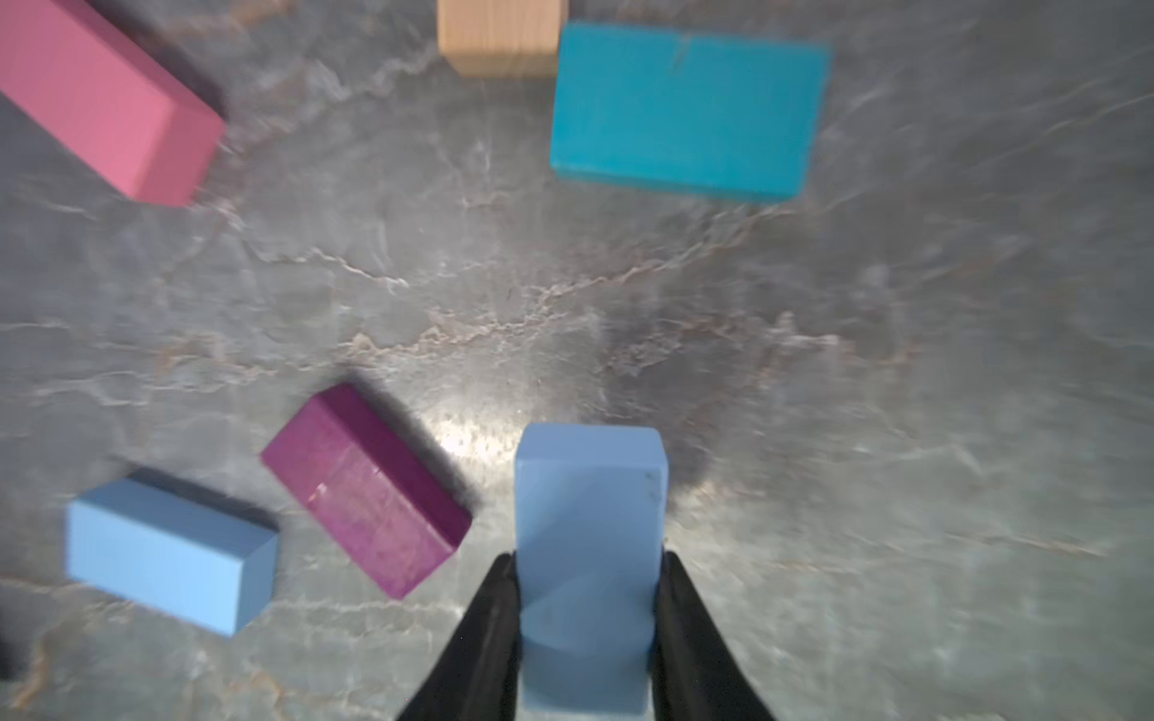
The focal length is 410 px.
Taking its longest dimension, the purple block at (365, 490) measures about 6 cm.
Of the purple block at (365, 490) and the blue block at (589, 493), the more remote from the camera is the purple block.
